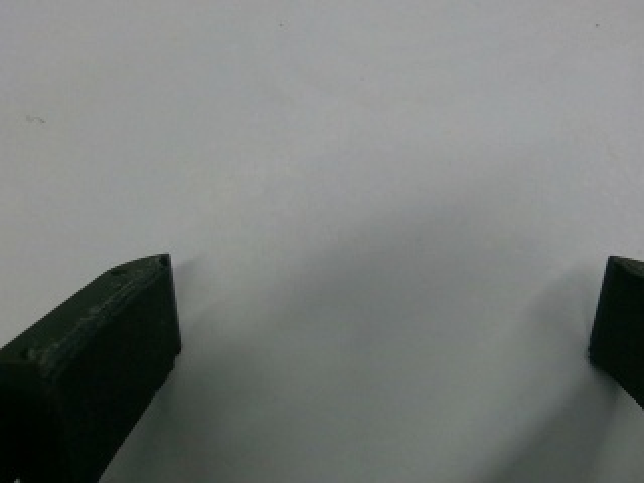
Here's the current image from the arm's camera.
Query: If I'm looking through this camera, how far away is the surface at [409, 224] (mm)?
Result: 112
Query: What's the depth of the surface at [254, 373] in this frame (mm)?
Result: 99
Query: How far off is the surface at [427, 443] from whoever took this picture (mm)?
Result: 90
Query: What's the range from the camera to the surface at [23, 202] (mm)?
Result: 123
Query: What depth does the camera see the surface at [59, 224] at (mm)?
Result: 119
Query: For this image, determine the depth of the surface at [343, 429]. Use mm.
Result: 92
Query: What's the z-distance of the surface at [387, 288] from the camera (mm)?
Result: 105
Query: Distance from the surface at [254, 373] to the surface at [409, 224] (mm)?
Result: 52
